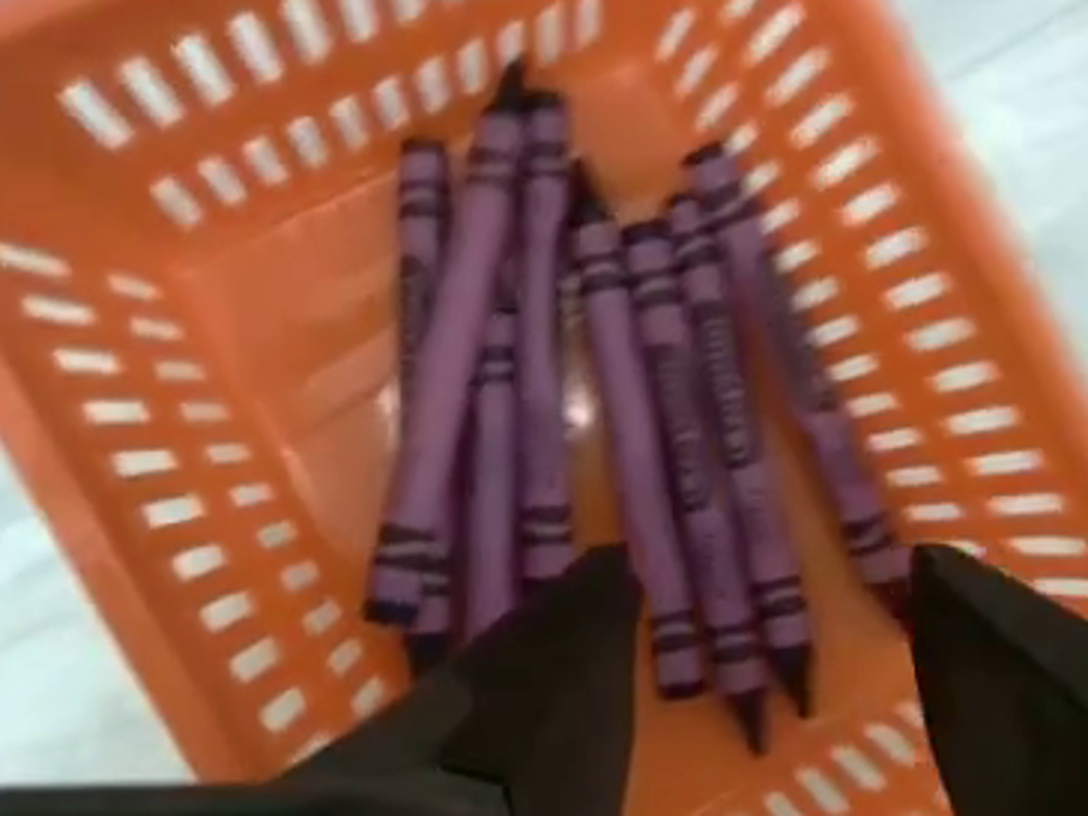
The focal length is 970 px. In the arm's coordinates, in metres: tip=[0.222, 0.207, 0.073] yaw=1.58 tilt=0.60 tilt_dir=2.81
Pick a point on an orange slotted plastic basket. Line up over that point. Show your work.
Orange slotted plastic basket: pixel (171, 446)
Spot straight below the gripper: (673, 607)
Gap right in the image ≈ -0.073 m
Gap up in the image ≈ 0.020 m
Image right, in the arm's axes = (cos(yaw), sin(yaw)) = (cos(1.58), sin(1.58)) = (-0.009, 1.000)
Image up, in the arm's axes = (-sin(yaw), cos(yaw)) = (-1.000, -0.009)
Move = gap right × image right + gap up × image up = -0.073 × (-0.009, 1.000) + 0.020 × (-1.000, -0.009) = (-0.019, -0.073) m
Target = tip + move = (0.222, 0.207) + (-0.019, -0.073) = (0.203, 0.134) m
Length of the move = √((-0.019)² + (-0.073)²) = 0.075 m
Lined up already (within 0.02 m)? 0.075 ≥ 0.02, so no
